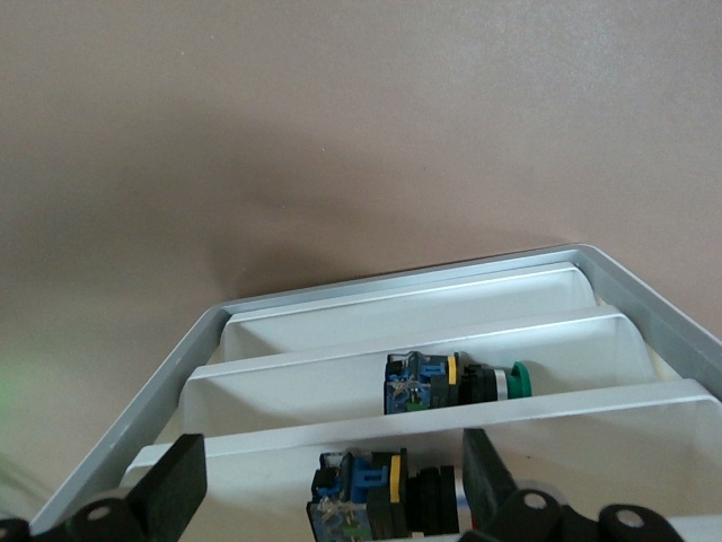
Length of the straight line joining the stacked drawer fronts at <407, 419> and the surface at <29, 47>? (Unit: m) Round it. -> 0.32
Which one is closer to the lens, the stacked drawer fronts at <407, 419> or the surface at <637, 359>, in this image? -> stacked drawer fronts at <407, 419>
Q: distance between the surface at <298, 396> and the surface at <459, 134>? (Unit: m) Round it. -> 0.19
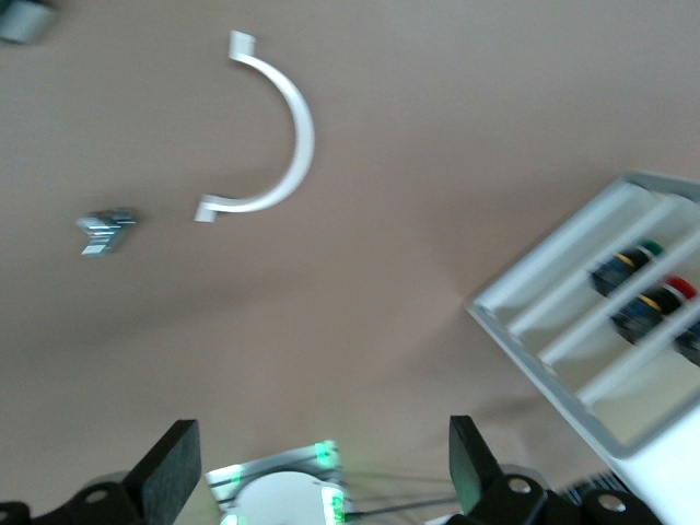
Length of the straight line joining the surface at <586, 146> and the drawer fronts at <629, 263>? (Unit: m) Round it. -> 0.16
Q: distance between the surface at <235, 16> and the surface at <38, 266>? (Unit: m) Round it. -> 0.34
